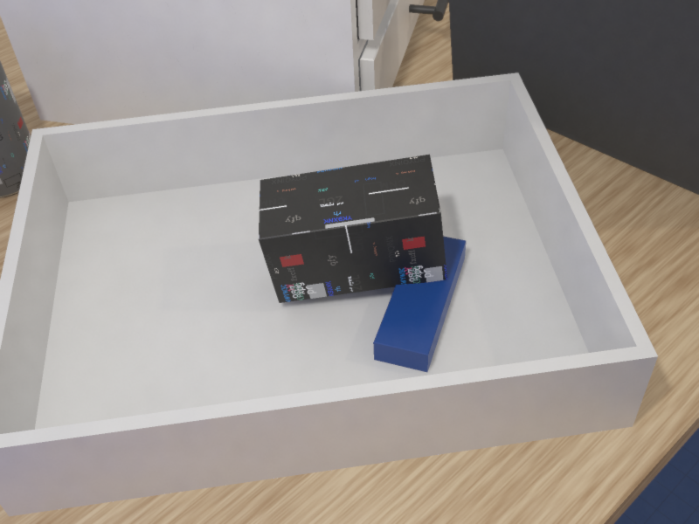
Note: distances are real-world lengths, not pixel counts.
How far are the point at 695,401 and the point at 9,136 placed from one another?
1.863ft

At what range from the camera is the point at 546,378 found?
490 millimetres

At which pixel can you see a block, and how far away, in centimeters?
(418, 315), 58.6 centimeters

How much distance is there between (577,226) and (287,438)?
0.244m

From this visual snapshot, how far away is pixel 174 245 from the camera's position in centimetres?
67.6

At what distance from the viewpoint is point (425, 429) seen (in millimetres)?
512

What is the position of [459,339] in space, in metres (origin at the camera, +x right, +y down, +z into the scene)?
(0.078, 0.055, 0.596)

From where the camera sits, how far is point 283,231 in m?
0.567

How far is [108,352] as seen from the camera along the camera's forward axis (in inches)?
23.72

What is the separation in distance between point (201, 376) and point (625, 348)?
0.283 m

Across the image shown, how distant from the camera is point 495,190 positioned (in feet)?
2.309

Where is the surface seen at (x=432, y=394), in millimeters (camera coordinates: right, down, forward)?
(48, 77, 486)

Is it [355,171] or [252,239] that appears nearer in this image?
[355,171]

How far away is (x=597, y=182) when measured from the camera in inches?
27.92

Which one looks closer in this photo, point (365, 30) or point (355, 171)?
point (355, 171)

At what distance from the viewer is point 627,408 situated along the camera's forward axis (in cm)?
52.6

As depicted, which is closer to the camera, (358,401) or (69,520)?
(358,401)

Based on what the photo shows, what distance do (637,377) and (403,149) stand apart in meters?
0.307
